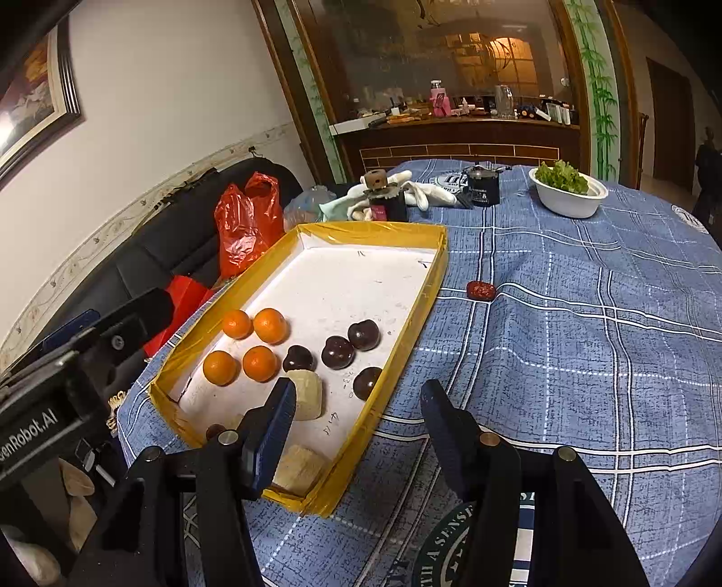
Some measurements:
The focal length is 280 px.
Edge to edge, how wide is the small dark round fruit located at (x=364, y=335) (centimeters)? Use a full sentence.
A gripper closing on the small dark round fruit located at (x=364, y=335) needs an opening of about 2.7 cm.
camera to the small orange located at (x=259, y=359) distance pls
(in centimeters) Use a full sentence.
The depth at the small orange located at (x=259, y=359) is 24.3 cm.
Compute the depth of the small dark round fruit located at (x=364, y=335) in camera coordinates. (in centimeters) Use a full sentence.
The small dark round fruit located at (x=364, y=335) is at a depth of 24.3 cm.
